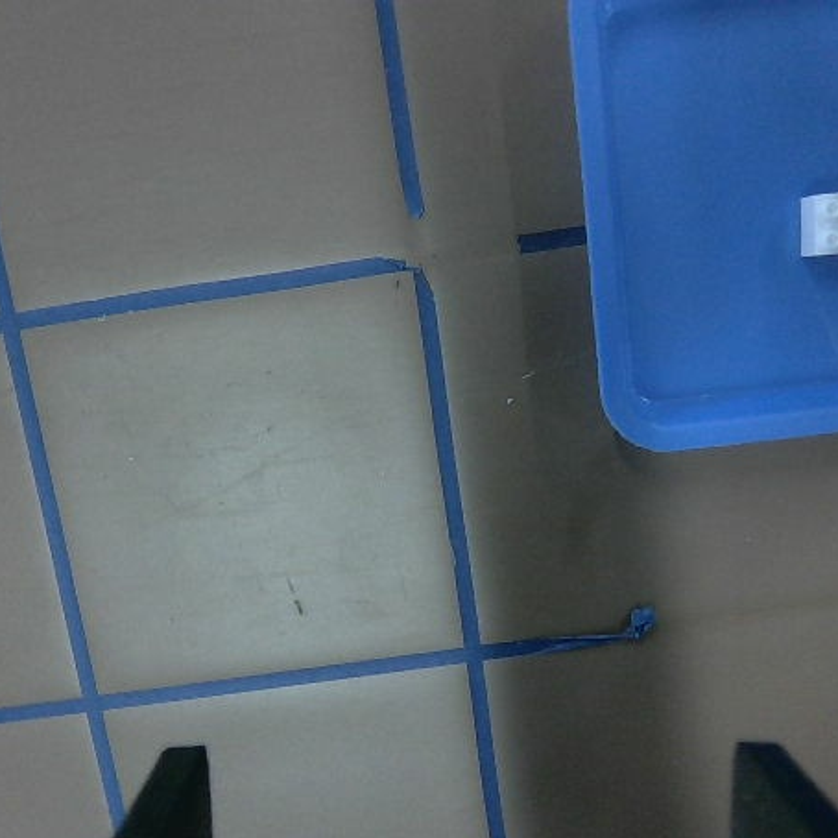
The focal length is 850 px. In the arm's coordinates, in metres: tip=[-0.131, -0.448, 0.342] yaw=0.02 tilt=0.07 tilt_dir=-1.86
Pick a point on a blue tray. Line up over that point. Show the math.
Blue tray: pixel (726, 109)
Going straight down, the gripper lands at: (442, 442)
Gap right in the picture ≈ 0.157 m
Gap up in the picture ≈ 0.184 m
Picture right, in the arm's axes = (cos(yaw), sin(yaw)) = (cos(0.02), sin(0.02)) = (1.000, 0.020)
Picture up, in the arm's axes = (-sin(yaw), cos(yaw)) = (-0.020, 1.000)
Move = gap right * picture right + gap up * picture up = 0.157 * (1.000, 0.020) + 0.184 * (-0.020, 1.000) = (0.153, 0.187) m
New position = tip + move = (-0.131, -0.448) + (0.153, 0.187) = (0.022, -0.261) m
Length of the move = sqrt(0.153^2 + 0.187^2) = 0.242 m
Lined up already (within 0.02 m)? 0.242 >= 0.02, so no
